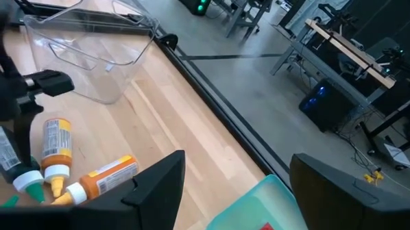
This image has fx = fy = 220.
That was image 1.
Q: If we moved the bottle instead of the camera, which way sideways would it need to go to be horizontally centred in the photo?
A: right
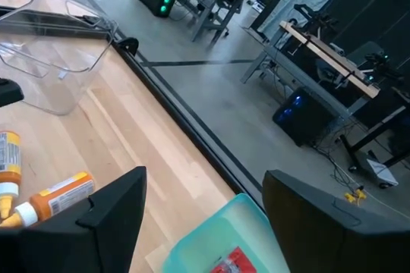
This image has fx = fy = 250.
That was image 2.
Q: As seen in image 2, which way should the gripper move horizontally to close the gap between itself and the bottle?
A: left
